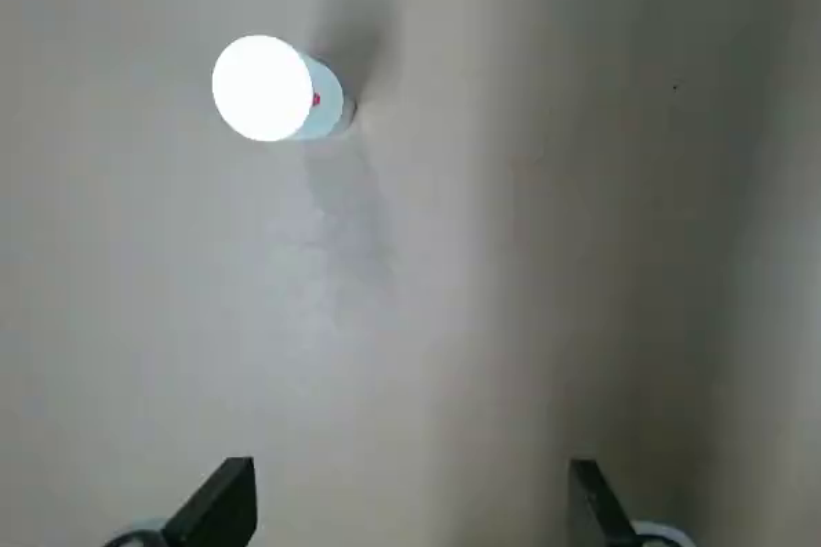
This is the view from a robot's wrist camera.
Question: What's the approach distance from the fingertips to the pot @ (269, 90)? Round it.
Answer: 7 inches.

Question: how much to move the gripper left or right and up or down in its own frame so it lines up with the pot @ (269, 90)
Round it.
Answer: Left by 4 inches, up by 6 inches.

